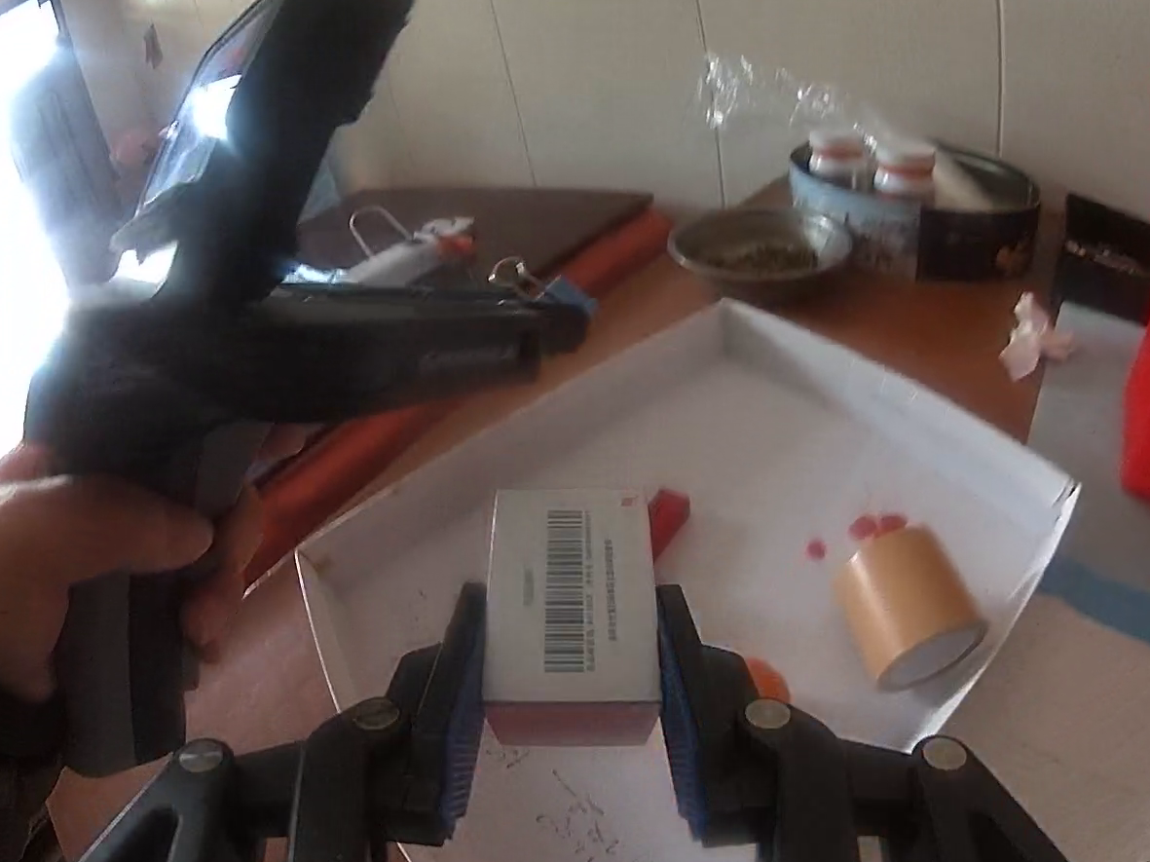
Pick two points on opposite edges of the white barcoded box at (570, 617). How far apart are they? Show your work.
Actual size ≈ 3.1 cm
Edge pixels: (487, 617), (656, 617)
Size in pixels = 656 − 487 = 169 px
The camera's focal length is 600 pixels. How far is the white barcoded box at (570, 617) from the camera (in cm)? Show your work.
Distance = focal length × actual size ÷ size in pixels = 600 × 3.1 ÷ 169 = 11.0 cm
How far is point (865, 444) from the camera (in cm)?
30.9
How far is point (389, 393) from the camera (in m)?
0.112
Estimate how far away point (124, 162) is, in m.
2.292
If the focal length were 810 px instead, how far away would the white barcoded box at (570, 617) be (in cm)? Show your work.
Distance = focal length × actual size ÷ size in pixels = 810 × 3.1 ÷ 169 = 14.9 cm
